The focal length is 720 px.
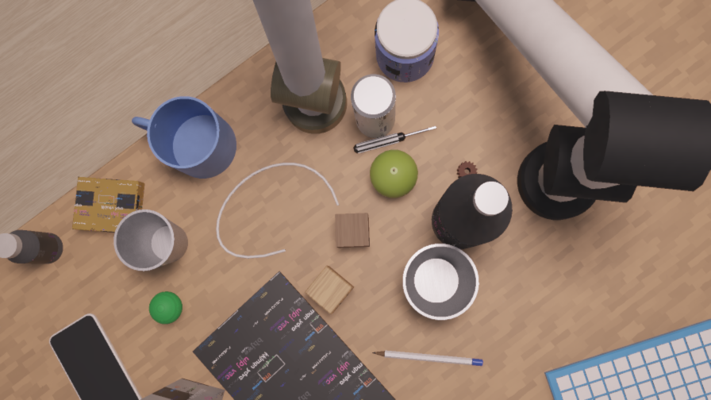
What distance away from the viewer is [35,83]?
64.16 inches

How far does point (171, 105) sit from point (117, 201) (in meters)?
0.16

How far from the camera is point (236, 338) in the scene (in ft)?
3.09

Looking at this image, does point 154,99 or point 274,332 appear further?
point 154,99

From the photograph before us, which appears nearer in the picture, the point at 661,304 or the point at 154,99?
the point at 661,304

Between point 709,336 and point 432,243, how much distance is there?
1.203 feet

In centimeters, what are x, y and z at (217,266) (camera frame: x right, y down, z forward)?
(-18.5, 8.9, 96.2)

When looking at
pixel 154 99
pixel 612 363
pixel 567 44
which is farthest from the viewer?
pixel 154 99

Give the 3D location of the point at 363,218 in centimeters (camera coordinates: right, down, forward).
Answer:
(1.1, 2.4, 91.6)

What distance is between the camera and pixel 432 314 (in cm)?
86.4

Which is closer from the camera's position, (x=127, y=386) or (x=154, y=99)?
(x=127, y=386)

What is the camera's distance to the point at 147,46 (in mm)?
1625

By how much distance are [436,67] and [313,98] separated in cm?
21.6

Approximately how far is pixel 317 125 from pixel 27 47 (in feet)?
3.35

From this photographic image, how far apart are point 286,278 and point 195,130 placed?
238 millimetres

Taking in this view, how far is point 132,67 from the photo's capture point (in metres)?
1.62

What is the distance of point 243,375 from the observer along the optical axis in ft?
3.08

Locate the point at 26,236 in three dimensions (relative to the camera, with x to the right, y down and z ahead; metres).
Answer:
(-0.410, 0.045, 0.893)

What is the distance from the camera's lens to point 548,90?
3.159 ft

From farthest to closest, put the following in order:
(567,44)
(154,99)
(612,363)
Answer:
(154,99)
(612,363)
(567,44)

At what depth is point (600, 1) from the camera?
971 millimetres

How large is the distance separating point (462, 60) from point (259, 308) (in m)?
0.43

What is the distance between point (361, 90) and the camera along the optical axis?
839 millimetres
